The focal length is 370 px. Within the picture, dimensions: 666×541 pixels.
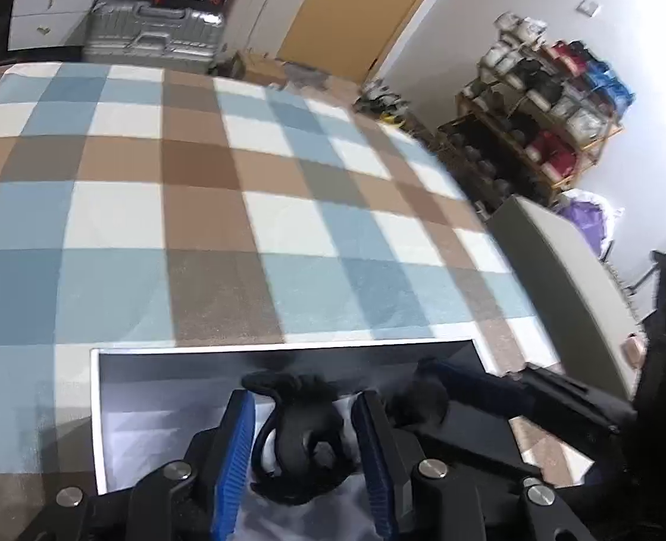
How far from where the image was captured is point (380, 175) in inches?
16.14

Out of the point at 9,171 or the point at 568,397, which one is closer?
the point at 568,397

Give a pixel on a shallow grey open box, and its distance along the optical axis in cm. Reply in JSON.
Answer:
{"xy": [149, 417], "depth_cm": 14.0}

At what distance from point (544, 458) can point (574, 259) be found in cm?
37.2

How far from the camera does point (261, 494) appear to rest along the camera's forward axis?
0.123m

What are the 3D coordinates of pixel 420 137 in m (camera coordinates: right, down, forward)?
(0.473, -0.720, 1.843)

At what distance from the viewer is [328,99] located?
1749mm

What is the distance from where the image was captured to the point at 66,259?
0.552 ft

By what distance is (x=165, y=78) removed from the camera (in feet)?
1.139

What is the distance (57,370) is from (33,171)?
15.7 centimetres

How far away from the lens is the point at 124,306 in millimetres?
171

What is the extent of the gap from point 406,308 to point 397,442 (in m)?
0.200

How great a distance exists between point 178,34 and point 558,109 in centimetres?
140.8

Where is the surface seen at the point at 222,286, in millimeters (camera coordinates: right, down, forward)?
(-65, 9, 212)

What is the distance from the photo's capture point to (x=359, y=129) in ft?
1.575

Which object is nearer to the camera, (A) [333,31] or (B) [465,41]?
(B) [465,41]

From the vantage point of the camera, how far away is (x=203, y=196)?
0.828ft

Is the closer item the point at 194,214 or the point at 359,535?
the point at 359,535
